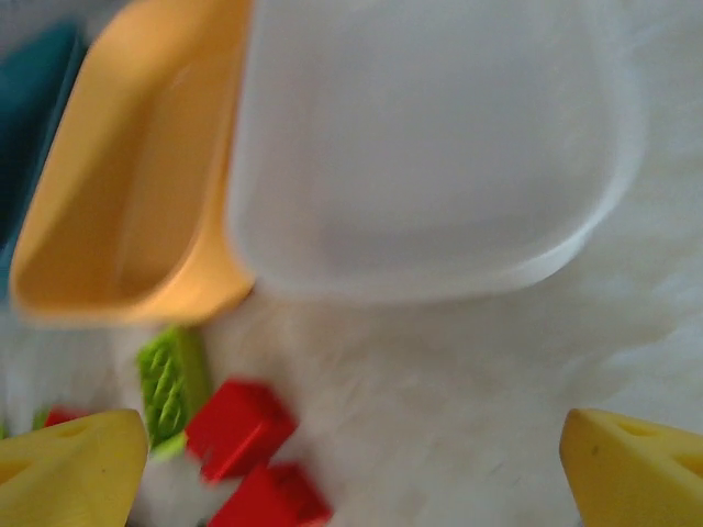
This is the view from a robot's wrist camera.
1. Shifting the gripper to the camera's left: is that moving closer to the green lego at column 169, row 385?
yes
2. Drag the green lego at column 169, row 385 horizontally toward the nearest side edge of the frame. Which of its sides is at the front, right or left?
left
